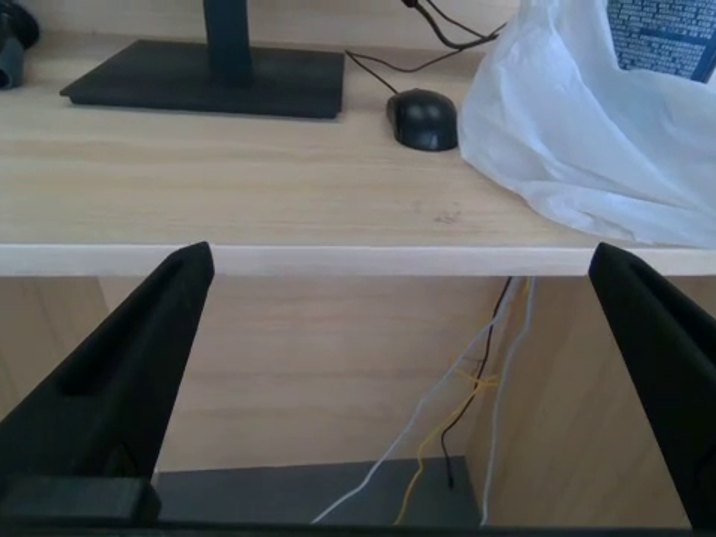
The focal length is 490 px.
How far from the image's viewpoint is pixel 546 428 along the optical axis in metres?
0.813

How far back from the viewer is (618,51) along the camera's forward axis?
0.304 metres

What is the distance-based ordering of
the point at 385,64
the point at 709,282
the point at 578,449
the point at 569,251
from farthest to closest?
the point at 578,449
the point at 385,64
the point at 709,282
the point at 569,251

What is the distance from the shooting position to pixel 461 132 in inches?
14.30

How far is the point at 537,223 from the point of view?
0.957 feet

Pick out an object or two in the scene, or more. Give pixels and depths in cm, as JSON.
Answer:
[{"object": "bag", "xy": [669, 134], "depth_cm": 24.4}]

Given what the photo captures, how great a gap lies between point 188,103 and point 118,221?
18.5 centimetres

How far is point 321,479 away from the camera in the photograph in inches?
44.39

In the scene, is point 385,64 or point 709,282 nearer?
point 709,282

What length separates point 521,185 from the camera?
0.306m

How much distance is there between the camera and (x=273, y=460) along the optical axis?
1162 mm

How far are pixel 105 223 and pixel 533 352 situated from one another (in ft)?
2.481

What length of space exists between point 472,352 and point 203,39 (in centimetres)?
71.3

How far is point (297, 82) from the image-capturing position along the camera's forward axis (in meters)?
0.463

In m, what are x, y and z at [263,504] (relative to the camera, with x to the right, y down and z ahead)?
(-0.215, 0.531, 1.082)

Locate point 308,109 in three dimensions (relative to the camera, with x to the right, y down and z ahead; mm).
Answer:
(-43, -134, 415)

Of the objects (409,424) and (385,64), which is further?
(409,424)

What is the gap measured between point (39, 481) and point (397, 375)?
972 millimetres
